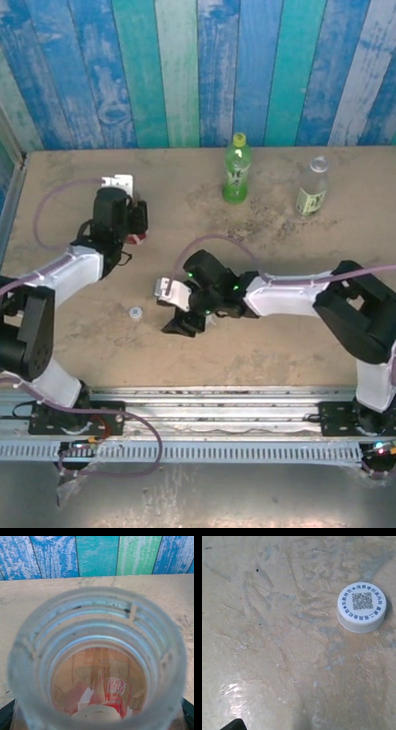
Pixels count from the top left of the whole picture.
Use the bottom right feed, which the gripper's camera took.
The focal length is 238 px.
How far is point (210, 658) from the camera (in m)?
0.15
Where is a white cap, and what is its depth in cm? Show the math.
Position in the image: (363, 606)
Edge pixels: (361, 582), (361, 633)
Span in the image = 633 - 582 = 51 px
Real span ≈ 3.1 cm
Distance from the camera = focal length × real span / span in the image = 238 × 3.1 / 51 = 14.5 cm
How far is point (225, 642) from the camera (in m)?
0.15
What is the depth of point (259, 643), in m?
0.15
